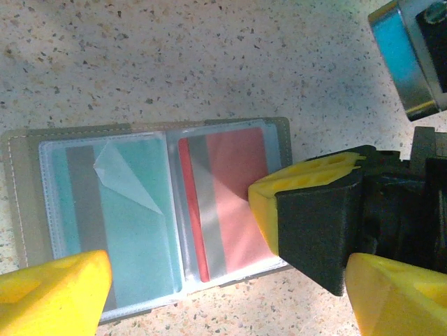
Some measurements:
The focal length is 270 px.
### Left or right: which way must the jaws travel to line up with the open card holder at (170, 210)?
Left.

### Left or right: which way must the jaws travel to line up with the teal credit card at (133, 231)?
Left.

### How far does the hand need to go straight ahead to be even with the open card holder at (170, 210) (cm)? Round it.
5 centimeters.

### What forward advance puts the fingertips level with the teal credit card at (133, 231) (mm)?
44 millimeters.

